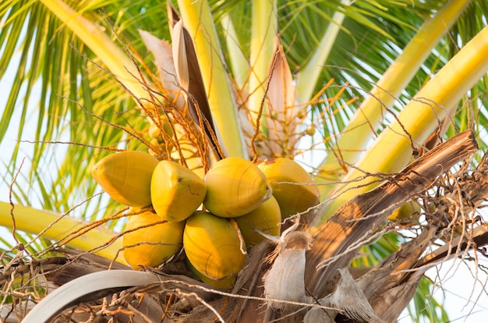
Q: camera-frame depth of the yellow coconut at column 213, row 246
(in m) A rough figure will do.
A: 2.8 m
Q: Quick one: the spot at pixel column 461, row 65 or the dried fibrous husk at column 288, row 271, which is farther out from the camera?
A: The spot at pixel column 461, row 65
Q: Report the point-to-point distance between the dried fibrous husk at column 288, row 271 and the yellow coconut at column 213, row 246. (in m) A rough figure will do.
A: 0.2 m
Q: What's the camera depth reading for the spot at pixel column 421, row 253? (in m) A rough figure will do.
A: 3.1 m
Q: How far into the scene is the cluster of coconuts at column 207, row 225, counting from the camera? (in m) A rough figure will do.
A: 2.8 m
